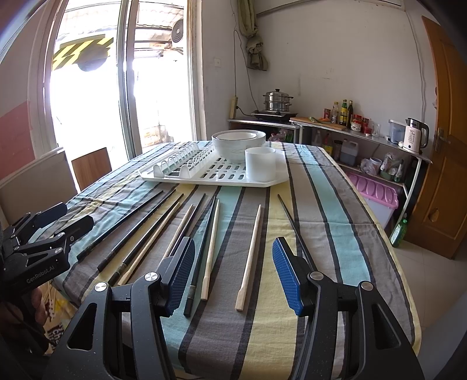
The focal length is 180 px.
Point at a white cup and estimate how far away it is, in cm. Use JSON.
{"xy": [260, 158], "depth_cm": 35.8}
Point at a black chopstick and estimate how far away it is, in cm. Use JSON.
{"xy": [137, 227], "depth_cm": 26.8}
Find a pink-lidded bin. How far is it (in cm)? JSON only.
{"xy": [380, 195], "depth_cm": 102.5}
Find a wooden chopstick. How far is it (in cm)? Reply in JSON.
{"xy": [242, 293], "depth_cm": 17.3}
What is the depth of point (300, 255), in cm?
21.7
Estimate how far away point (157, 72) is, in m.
2.486
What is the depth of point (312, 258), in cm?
21.1
